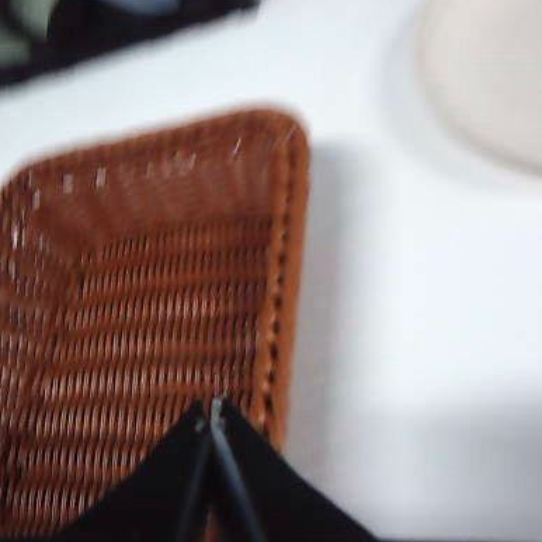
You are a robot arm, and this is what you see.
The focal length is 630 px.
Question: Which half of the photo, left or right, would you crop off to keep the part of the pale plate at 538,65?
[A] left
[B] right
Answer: A

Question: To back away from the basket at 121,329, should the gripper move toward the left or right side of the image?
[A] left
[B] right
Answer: B

